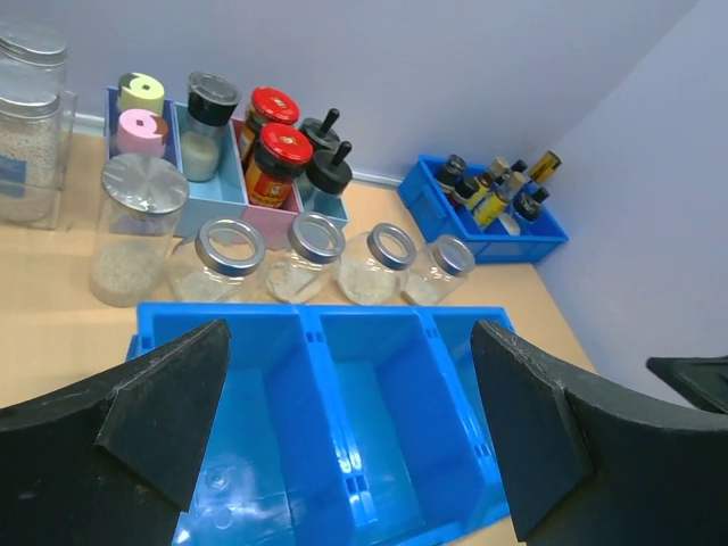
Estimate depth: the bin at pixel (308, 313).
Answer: 43.1 centimetres
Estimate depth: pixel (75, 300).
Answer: 43.5 centimetres
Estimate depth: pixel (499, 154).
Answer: 92.1 centimetres
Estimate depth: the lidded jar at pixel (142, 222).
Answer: 36.8 centimetres
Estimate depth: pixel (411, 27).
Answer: 62.1 centimetres
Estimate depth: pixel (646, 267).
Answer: 81.6 centimetres
